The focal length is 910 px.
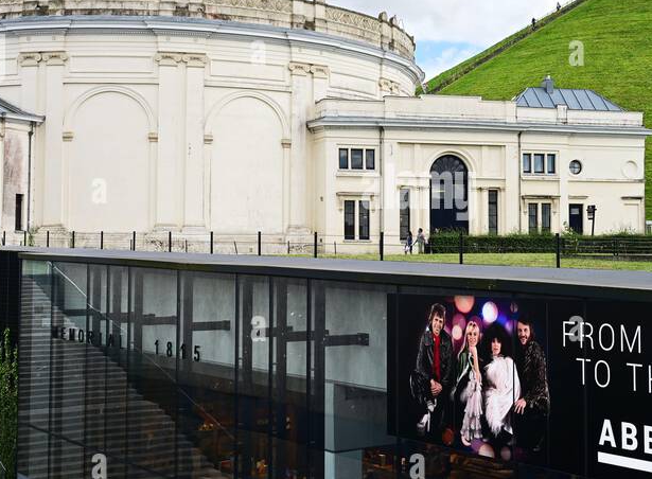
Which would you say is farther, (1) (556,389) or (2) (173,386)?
(2) (173,386)

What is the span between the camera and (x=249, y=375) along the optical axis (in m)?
15.0

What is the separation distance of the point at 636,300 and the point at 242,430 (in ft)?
26.3

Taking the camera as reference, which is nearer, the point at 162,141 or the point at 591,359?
the point at 591,359

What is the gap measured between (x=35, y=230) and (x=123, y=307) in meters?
33.7

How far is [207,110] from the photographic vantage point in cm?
5257

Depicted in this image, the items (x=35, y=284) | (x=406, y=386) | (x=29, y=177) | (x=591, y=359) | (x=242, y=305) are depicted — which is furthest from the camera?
(x=29, y=177)

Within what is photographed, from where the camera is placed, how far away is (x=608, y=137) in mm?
55110

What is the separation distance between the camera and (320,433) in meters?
13.1

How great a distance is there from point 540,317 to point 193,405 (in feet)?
27.6

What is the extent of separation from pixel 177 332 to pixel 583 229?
41.6 metres

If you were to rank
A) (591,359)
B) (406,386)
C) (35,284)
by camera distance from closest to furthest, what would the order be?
(591,359) → (406,386) → (35,284)

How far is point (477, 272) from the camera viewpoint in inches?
444

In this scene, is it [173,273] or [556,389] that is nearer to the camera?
[556,389]

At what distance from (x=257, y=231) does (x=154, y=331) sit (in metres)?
34.8

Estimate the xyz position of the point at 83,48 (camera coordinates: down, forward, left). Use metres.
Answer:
(-10.59, 52.07, 13.32)

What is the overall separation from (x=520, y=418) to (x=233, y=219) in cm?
4387

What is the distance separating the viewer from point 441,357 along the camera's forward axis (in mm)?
11066

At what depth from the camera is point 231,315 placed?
15.7 meters

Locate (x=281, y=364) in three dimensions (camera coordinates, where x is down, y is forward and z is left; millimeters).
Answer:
(1920, 14169, 670)

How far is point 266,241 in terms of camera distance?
52236 millimetres

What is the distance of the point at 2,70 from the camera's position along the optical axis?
52681mm

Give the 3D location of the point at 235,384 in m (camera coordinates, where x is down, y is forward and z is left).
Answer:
(2.41, 15.39, 1.48)
